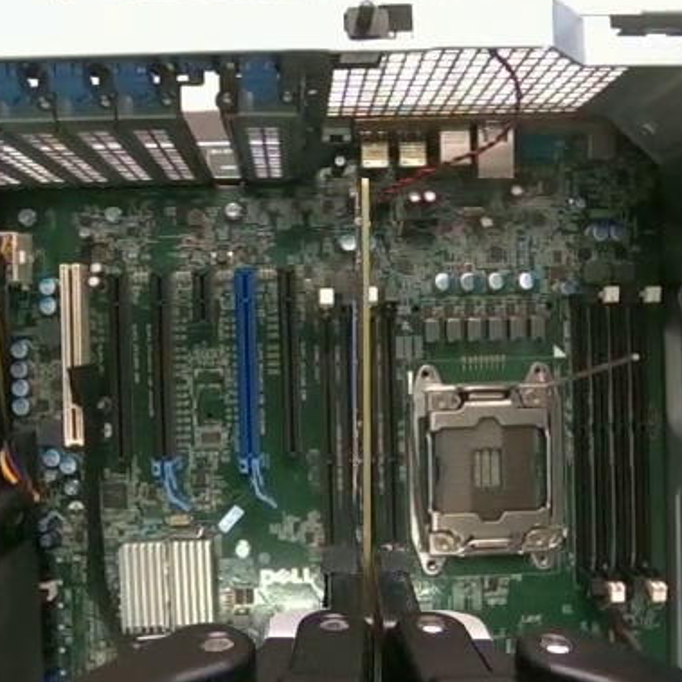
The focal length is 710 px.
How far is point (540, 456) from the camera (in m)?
0.35
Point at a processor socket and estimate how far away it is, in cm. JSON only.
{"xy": [486, 456], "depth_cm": 35.2}
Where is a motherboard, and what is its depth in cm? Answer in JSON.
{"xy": [206, 479], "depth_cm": 34.8}
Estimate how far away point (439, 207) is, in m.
0.35
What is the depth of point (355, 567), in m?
0.14
